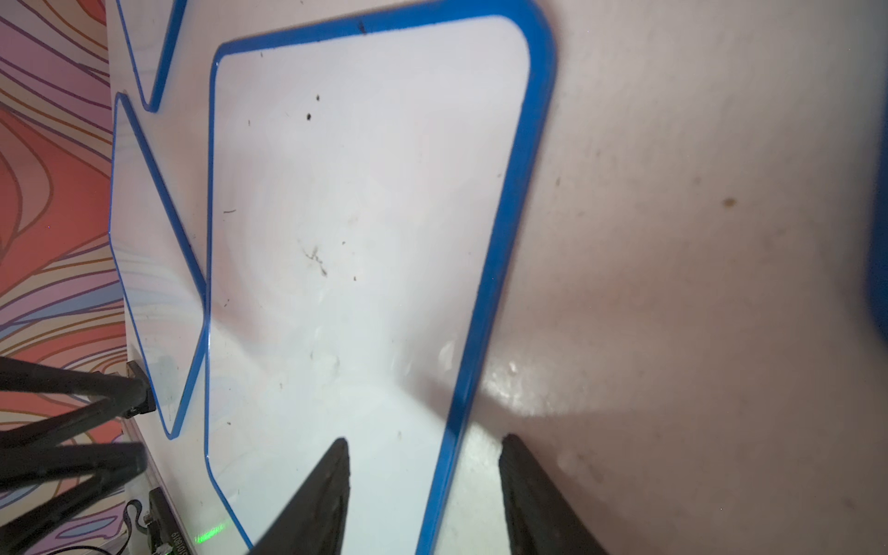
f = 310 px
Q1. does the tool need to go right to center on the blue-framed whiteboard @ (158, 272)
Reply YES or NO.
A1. NO.

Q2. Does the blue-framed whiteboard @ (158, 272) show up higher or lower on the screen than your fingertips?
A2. Higher.

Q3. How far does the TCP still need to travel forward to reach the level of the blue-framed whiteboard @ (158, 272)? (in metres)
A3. 0.223

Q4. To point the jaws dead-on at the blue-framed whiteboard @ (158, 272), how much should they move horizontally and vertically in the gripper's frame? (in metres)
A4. 0.280 to the left and 0.051 down

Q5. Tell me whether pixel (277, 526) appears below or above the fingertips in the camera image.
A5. Below.

